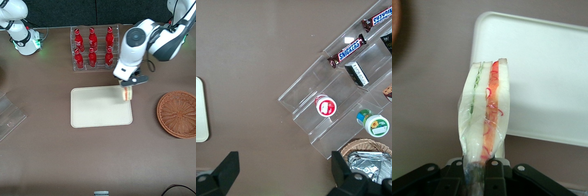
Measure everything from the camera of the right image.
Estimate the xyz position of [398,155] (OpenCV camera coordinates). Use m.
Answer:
(-0.245, 0.155, 0.427)

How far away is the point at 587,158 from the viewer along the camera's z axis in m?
0.399

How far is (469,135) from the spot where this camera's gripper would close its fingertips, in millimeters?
42

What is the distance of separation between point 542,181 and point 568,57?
32.3 centimetres

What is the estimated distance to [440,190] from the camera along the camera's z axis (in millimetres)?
83

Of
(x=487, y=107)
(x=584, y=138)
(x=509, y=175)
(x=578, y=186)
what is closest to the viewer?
(x=509, y=175)

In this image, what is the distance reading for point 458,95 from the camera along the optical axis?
382mm

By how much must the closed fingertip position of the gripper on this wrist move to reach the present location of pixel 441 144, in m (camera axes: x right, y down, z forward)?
(-0.117, 0.065, 0.250)

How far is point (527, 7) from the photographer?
0.333m

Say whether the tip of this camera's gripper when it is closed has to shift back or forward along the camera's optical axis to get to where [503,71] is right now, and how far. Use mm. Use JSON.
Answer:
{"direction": "forward", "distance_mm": 23}

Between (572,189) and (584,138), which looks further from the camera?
(572,189)

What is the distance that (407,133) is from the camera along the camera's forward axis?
411 mm

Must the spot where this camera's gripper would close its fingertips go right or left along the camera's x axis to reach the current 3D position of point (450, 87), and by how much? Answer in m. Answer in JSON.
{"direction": "left", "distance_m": 0.084}

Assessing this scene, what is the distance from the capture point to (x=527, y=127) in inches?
15.31

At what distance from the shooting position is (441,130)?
404 millimetres

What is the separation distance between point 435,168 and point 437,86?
294mm

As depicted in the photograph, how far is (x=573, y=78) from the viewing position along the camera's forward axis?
1.170ft

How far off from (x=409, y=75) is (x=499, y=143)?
12.88 inches

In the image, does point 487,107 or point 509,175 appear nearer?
point 509,175

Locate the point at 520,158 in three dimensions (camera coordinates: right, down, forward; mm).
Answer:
(80, 159, 410)

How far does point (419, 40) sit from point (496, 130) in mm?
317

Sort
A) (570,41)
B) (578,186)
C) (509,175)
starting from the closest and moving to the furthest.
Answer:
(509,175)
(570,41)
(578,186)

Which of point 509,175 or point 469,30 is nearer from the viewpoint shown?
point 509,175

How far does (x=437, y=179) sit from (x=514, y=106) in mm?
290

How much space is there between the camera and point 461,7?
33.9 centimetres

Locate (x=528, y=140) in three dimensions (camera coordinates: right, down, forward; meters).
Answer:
(0.098, 0.107, 0.397)

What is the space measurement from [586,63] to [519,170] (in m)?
0.336
